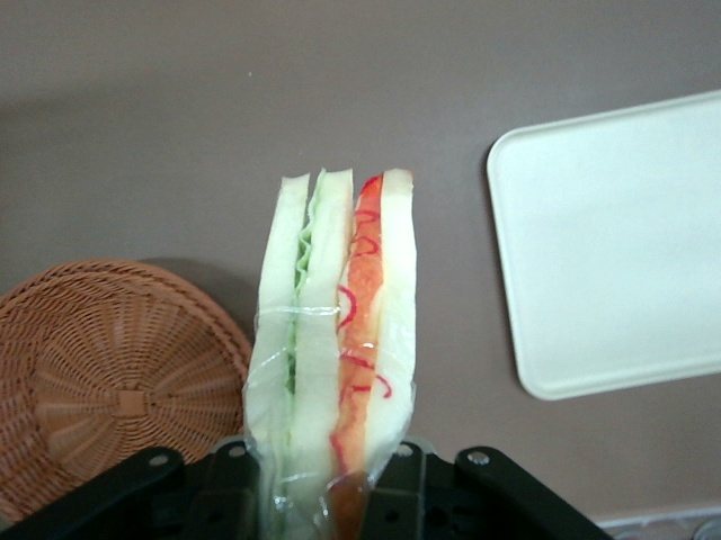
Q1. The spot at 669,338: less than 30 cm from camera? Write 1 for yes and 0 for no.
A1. 0

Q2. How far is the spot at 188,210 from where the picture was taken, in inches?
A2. About 17.0 in.

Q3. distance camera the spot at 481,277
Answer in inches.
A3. I'd say 17.0 in.

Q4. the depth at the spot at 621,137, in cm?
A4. It's 41.5 cm away.

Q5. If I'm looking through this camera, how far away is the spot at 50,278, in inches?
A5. 15.1 in.

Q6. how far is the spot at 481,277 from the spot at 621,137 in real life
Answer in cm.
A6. It's about 18.7 cm.

